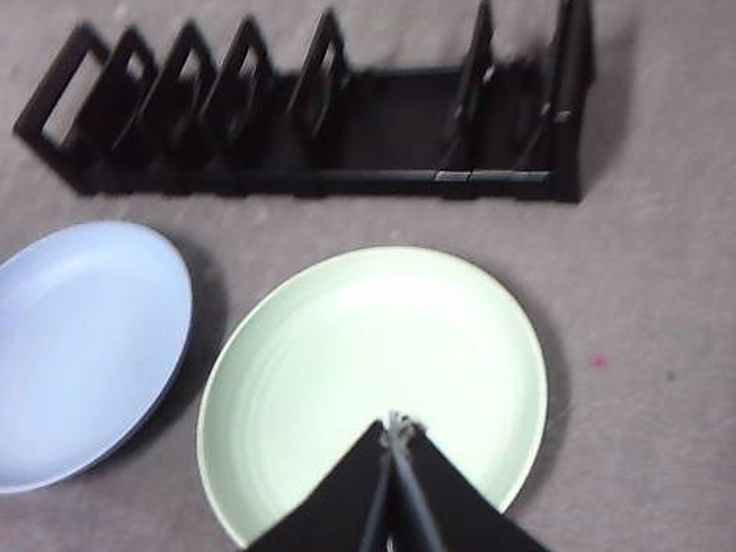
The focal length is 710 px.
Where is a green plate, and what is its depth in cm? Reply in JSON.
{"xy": [374, 381], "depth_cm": 42.6}
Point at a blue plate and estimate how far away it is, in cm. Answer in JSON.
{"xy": [55, 352], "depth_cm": 50.1}
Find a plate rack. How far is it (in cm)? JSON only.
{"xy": [317, 101], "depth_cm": 53.4}
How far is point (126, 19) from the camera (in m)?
0.697
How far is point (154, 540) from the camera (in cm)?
41.1
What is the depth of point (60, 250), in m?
0.524
